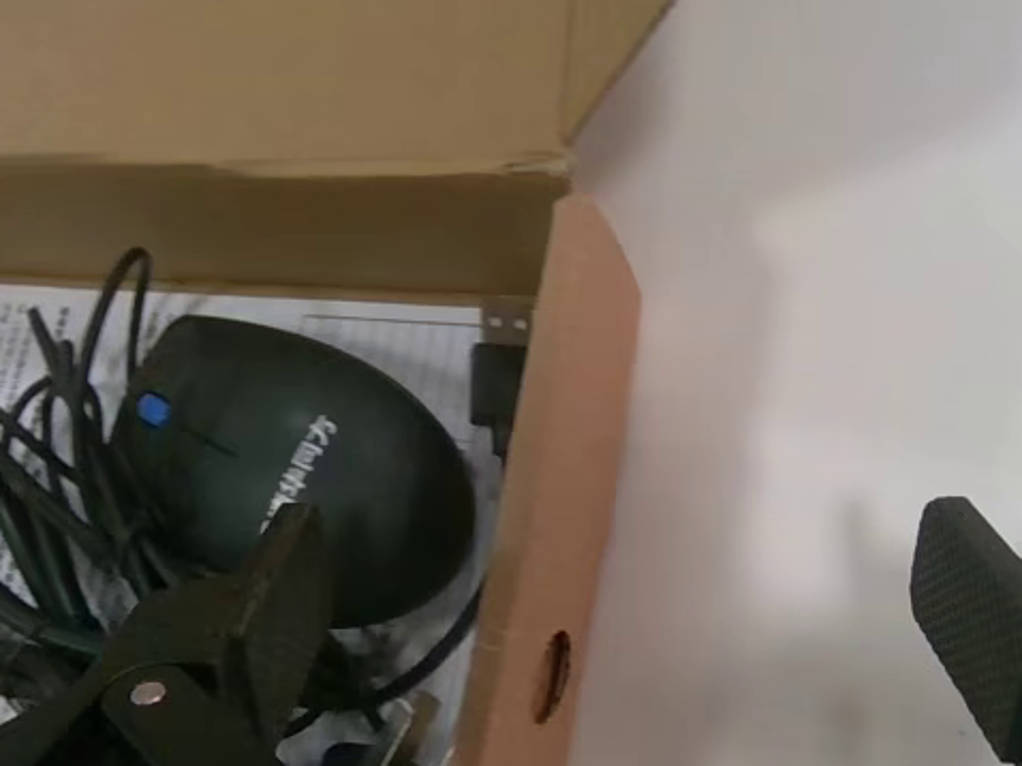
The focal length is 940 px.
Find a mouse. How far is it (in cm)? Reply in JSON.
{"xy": [266, 422], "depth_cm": 20.1}
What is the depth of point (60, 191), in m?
0.214
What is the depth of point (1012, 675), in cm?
11.6
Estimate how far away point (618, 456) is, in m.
0.219
